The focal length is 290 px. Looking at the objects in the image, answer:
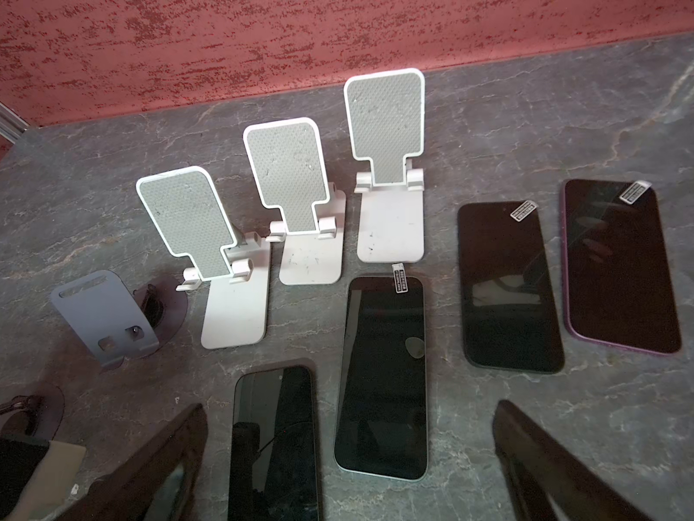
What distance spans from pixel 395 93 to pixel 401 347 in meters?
0.196

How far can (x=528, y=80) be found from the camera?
366 mm

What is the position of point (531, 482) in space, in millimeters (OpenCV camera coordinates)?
(49, 55, 80)

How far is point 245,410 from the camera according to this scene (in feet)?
0.834

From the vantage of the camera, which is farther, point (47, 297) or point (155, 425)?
point (47, 297)

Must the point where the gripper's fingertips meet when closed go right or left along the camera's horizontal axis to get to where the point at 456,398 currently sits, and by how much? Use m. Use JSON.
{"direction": "right", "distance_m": 0.088}

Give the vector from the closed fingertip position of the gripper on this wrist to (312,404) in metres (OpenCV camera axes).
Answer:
(-0.027, 0.063, 0.149)

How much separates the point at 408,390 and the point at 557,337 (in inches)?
4.81

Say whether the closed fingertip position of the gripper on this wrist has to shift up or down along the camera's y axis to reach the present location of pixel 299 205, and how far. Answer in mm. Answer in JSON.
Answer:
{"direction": "up", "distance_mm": 96}

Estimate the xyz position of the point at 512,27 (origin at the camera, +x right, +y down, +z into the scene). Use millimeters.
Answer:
(222, -293, 387)

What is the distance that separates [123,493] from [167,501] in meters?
0.022

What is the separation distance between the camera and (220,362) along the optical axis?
0.285 metres

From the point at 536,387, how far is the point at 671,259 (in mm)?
157

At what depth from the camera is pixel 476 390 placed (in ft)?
0.765

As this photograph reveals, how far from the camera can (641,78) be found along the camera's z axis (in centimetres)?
33.3

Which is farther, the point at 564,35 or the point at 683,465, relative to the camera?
the point at 564,35

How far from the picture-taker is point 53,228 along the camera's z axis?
1.388 feet

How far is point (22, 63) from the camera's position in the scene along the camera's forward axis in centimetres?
49.1

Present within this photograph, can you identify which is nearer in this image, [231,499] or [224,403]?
[231,499]

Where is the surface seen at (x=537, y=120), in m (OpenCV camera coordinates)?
(0.220, -0.152, 0.337)

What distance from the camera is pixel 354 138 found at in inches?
10.48

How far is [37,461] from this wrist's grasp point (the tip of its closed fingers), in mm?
169

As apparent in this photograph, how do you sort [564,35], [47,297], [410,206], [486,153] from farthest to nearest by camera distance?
[564,35]
[47,297]
[486,153]
[410,206]

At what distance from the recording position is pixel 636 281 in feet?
0.774

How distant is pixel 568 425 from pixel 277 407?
0.720 ft

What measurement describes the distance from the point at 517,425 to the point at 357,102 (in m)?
0.236

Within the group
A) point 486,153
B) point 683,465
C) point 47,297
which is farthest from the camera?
point 47,297
